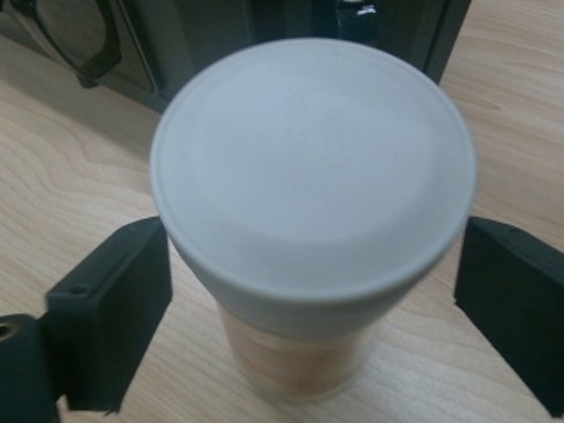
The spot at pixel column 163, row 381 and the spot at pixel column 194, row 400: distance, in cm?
1.6 cm
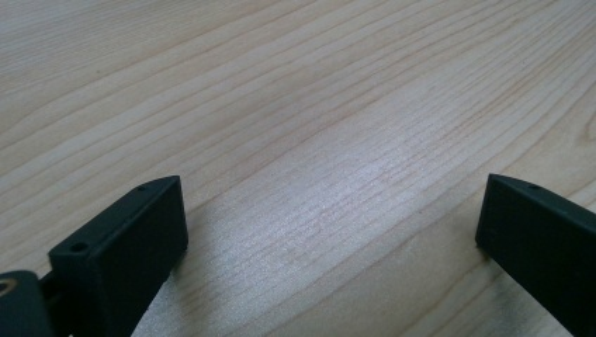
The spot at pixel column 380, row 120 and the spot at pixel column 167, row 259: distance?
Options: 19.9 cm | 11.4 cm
11.4 cm
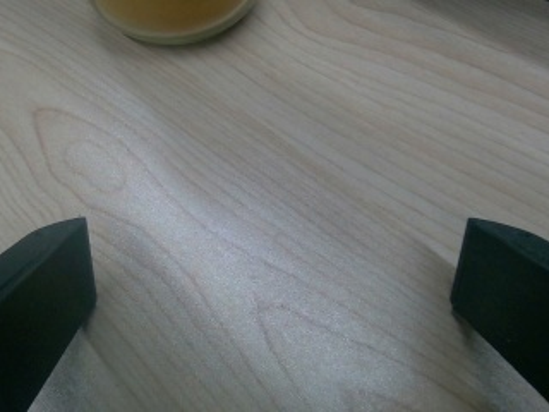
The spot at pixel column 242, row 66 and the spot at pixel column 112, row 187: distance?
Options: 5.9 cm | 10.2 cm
5.9 cm
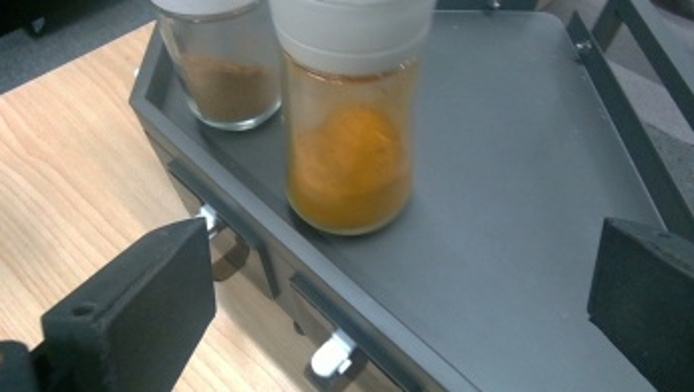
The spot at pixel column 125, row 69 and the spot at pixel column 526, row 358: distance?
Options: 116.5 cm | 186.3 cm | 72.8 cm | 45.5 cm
45.5 cm
